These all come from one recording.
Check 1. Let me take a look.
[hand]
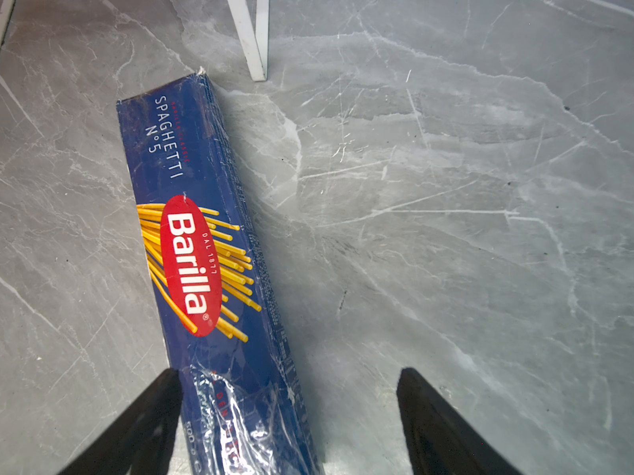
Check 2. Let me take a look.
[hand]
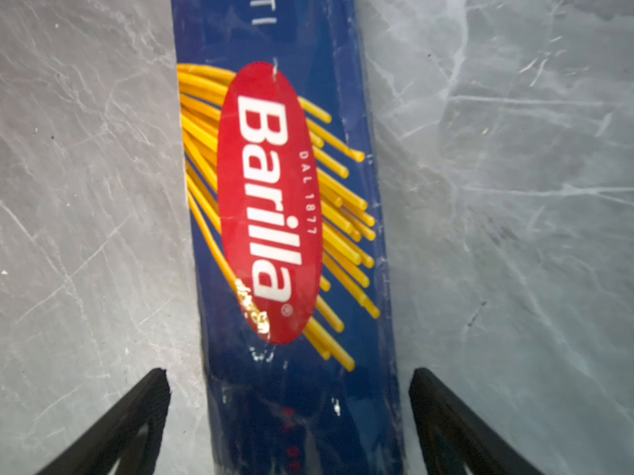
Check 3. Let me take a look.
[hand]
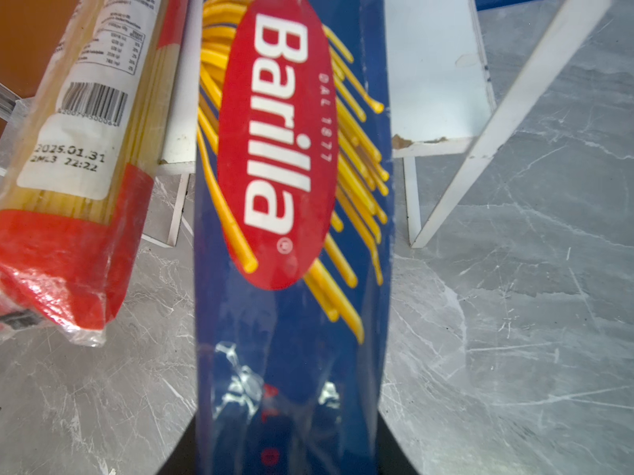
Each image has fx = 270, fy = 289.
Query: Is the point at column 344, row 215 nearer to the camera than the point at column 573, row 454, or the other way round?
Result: point at column 344, row 215
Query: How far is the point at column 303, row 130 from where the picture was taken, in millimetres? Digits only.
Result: 72
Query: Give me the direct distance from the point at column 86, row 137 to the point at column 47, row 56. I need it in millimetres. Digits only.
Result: 533
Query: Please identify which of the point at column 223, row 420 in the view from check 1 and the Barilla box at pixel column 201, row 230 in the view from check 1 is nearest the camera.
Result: point at column 223, row 420 in the view from check 1
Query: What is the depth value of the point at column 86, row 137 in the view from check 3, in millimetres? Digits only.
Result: 117
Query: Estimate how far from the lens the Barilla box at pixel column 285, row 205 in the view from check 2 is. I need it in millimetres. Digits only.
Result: 82
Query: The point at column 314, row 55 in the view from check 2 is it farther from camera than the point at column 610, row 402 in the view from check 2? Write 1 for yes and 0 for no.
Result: 0
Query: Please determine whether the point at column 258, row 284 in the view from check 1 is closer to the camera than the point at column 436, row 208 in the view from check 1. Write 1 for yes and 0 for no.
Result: 1
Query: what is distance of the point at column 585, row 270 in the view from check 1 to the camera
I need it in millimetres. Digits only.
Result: 191
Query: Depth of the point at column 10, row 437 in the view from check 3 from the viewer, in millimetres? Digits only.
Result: 280
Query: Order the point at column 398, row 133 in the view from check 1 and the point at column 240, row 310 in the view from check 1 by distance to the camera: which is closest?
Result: point at column 240, row 310 in the view from check 1
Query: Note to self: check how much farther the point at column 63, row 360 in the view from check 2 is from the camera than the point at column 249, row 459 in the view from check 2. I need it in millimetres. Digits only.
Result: 42
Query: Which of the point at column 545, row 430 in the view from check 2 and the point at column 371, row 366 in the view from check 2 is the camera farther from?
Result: point at column 545, row 430 in the view from check 2
